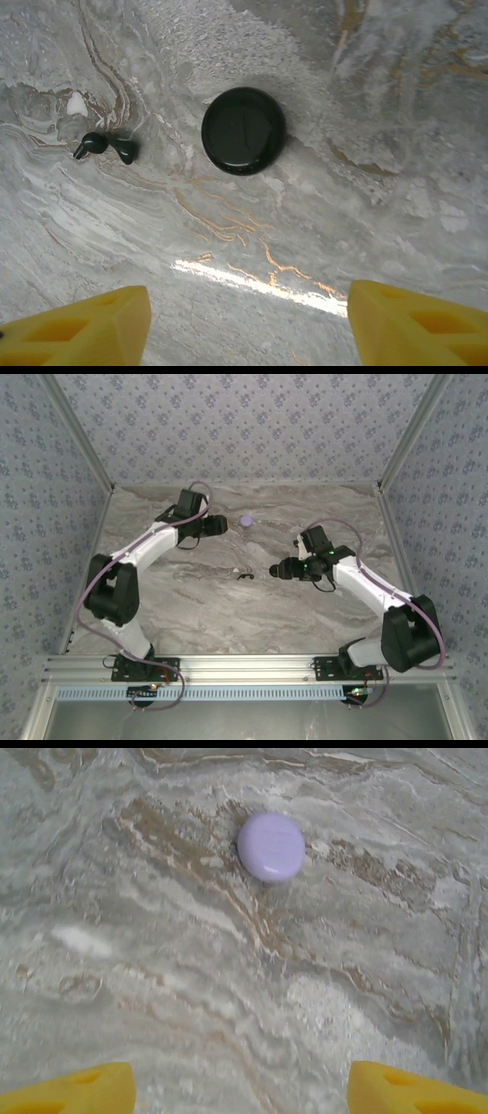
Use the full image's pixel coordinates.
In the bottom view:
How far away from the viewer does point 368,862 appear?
30.7cm

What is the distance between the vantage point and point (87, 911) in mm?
206

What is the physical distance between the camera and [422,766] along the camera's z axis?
0.362m

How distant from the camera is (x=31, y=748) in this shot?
0.688ft

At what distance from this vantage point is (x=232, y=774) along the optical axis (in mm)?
266

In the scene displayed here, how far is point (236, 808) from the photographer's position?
0.262 m

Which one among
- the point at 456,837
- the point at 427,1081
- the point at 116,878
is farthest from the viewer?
the point at 456,837

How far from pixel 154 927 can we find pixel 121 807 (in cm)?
7.8

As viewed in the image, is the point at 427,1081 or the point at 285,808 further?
the point at 285,808

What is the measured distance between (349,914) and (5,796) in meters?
0.242

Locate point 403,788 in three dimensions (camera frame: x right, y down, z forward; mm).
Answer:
(149, -132, 343)

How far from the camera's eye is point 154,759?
0.242 m

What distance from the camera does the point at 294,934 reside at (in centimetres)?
26.3

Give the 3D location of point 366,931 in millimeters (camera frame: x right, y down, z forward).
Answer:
(99, 1, 293)

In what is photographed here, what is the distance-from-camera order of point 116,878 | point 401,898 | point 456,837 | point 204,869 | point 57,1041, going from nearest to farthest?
point 57,1041
point 116,878
point 204,869
point 401,898
point 456,837

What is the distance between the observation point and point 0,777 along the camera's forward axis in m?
0.200

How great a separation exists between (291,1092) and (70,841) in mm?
211

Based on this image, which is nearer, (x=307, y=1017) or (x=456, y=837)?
(x=307, y=1017)

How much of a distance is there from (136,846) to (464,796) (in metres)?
0.347

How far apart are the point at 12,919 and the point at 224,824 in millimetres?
146

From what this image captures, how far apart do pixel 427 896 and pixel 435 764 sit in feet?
0.474

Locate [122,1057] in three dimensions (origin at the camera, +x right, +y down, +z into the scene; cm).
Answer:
(-6.9, 7.2, 19.9)

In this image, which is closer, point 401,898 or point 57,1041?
point 57,1041
